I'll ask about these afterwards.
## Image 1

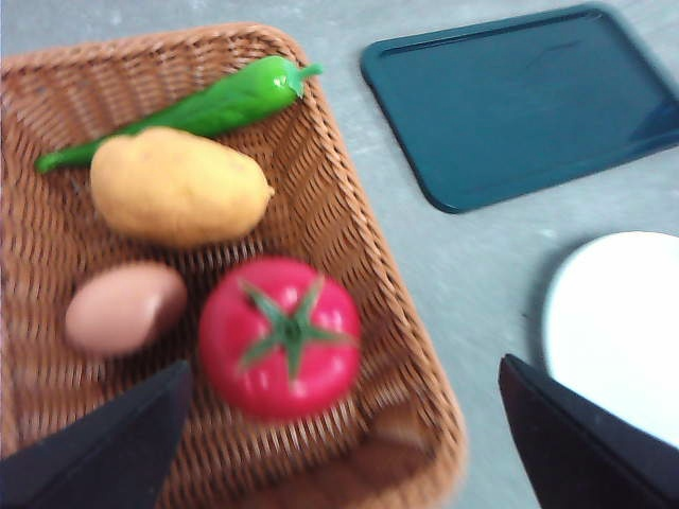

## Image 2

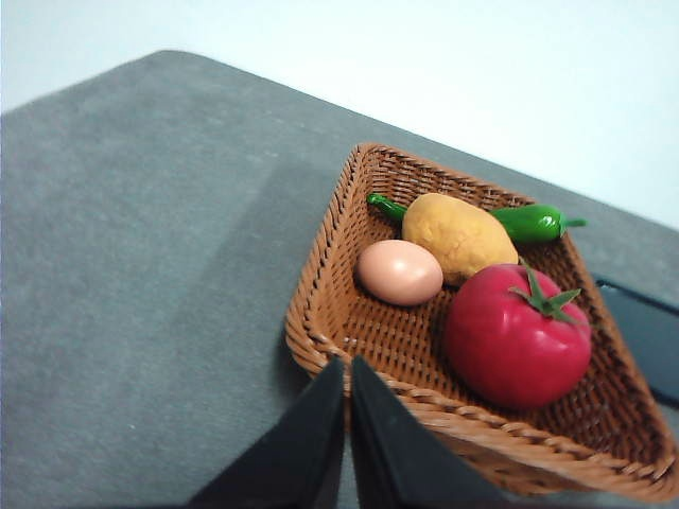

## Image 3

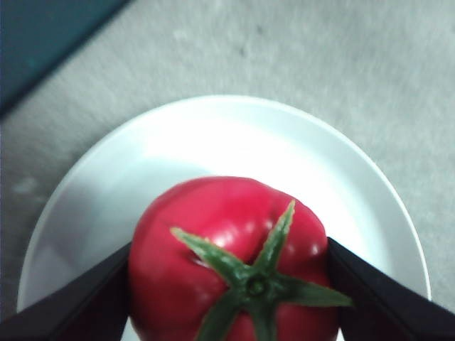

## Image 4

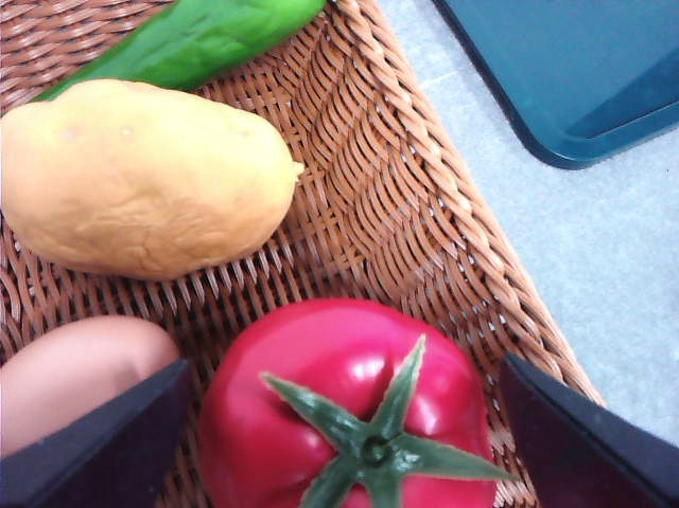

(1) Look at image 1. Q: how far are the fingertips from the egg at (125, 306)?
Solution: 16.5 centimetres
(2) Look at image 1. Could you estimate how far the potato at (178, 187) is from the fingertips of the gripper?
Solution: 17.0 centimetres
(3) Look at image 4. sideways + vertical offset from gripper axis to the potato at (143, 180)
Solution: left 6.1 centimetres; up 4.2 centimetres
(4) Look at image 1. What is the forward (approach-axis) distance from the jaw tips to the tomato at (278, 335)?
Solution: 8.6 centimetres
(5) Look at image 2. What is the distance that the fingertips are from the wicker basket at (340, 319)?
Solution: 17.2 centimetres
